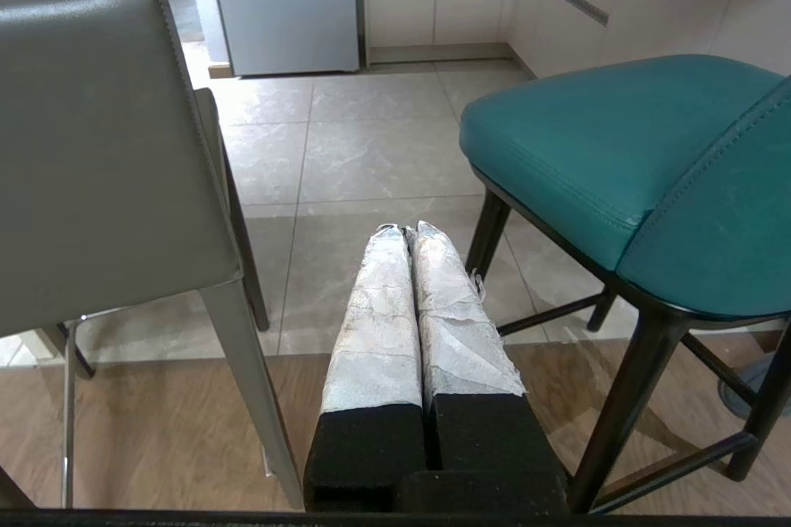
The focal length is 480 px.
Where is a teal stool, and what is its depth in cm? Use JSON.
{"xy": [660, 156], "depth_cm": 43.8}
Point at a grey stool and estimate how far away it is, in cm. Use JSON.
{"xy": [66, 212], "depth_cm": 36.9}
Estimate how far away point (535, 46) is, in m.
1.98
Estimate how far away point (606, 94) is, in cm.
56.1
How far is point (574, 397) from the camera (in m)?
0.96
